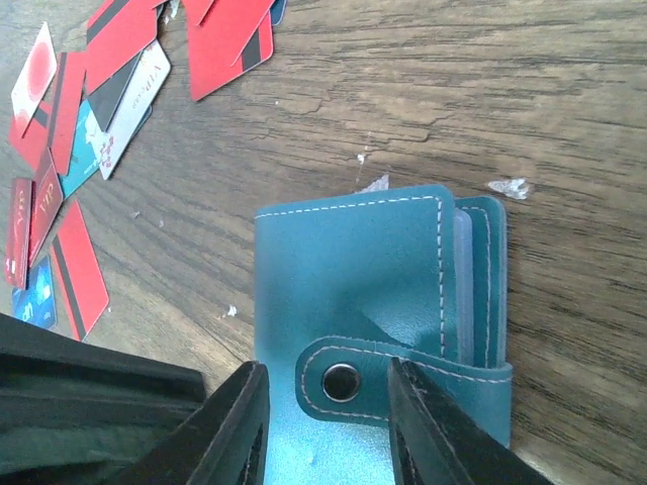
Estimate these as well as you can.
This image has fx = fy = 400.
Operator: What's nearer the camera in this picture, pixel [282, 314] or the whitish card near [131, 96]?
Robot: Pixel [282, 314] is nearer.
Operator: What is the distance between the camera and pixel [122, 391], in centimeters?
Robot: About 9.8 centimeters from the camera.
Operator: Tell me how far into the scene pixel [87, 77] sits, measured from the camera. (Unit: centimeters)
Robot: Estimated at 26.0 centimeters.
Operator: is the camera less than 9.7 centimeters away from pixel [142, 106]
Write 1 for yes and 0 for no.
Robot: 0
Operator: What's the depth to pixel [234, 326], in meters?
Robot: 0.166 meters or so.
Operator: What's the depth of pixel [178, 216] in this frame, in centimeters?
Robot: 19.4 centimeters or so.
